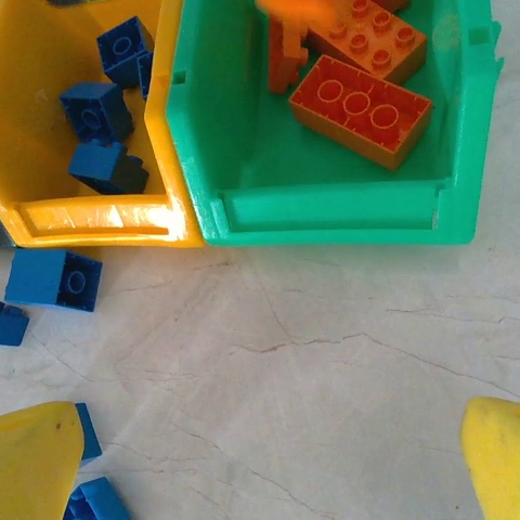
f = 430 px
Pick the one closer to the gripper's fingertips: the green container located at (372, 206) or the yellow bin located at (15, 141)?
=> the green container
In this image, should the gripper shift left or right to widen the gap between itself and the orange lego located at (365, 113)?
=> left
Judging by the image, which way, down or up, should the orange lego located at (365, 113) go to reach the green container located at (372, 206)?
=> down
